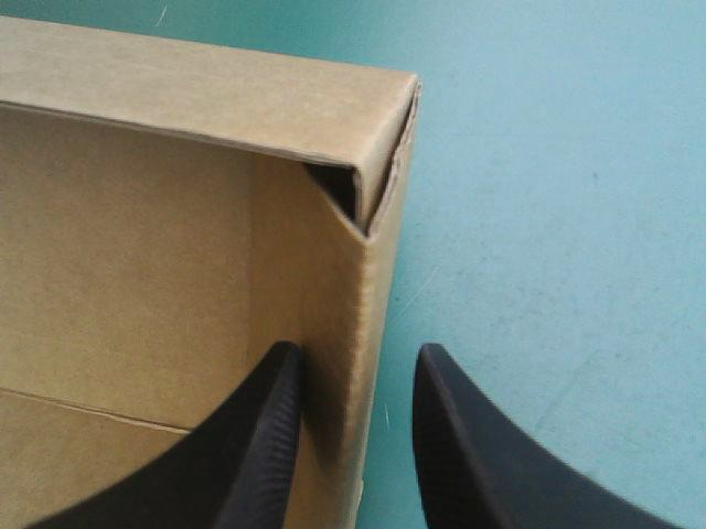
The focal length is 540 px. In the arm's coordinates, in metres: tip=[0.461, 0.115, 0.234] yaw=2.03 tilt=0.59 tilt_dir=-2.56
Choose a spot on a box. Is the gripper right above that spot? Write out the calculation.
Box: pixel (232, 219)
Going straight down, the gripper lands at: (357, 382)
Error right in the picture: about -0.047 m
Error up in the picture: about 0.052 m
Picture right, in the arm's axes = (cos(yaw), sin(yaw)) = (cos(2.03), sin(2.03)) = (-0.443, 0.896)
Picture up, in the arm's axes = (-sin(yaw), cos(yaw)) = (-0.896, -0.443)
Move = error right * picture right + error up * picture up = -0.047 * (-0.443, 0.896) + 0.052 * (-0.896, -0.443) = (-0.026, -0.065) m
New position = tip + move = (0.461, 0.115) + (-0.026, -0.065) = (0.435, 0.050) m
Length of the move = sqrt((-0.026)^2 + (-0.065)^2) = 0.070 m
Lined up (within 0.02 m)? 0.070 >= 0.02, so no
